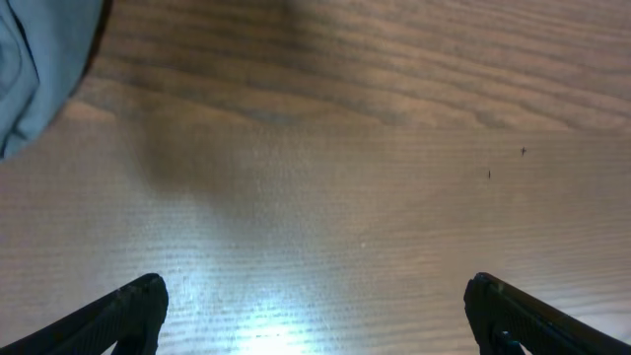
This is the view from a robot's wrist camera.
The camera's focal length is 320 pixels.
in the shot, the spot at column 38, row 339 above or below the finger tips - below
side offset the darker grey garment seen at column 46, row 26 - left 119 millimetres
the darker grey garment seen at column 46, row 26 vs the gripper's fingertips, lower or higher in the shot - higher
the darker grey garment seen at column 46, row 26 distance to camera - 139 millimetres
